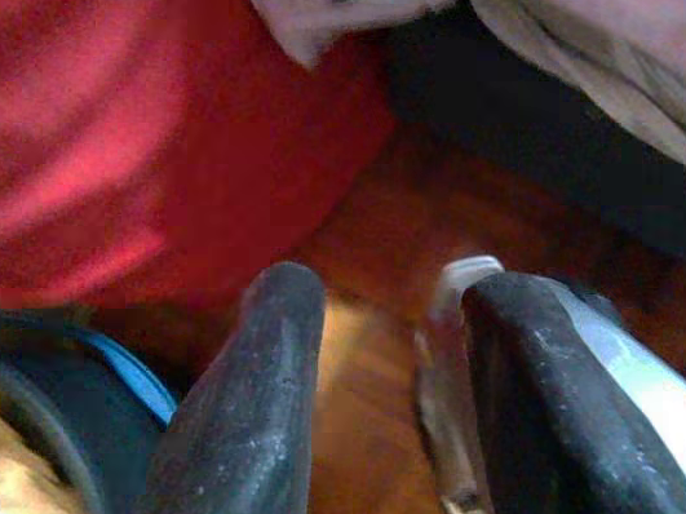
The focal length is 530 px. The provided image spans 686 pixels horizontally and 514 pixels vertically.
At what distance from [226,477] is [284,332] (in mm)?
24

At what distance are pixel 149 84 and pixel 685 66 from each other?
269 millimetres

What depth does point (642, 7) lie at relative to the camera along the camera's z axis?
0.230 meters

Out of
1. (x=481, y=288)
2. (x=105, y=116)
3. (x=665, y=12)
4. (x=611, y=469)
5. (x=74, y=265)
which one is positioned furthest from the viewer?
(x=74, y=265)

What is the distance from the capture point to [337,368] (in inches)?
24.60

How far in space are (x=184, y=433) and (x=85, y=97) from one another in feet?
0.829

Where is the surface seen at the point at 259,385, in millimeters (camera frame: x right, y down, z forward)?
(-10, 16, 64)

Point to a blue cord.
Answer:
(137, 375)

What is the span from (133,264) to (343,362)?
1.022 ft

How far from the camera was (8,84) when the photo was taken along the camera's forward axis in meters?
0.229

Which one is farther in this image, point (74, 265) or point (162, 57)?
point (74, 265)

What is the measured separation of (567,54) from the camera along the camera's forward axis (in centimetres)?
29.4

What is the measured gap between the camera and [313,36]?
13.24 inches

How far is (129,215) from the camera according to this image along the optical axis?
13.40 inches

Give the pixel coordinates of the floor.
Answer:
[380, 473]

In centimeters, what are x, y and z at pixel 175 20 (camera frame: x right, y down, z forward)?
(-8.9, -12.6, 28.6)

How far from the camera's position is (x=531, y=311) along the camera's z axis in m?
0.078

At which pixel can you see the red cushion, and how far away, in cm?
[94,114], 27.8 cm

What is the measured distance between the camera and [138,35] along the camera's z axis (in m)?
0.272

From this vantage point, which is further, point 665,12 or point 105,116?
point 105,116
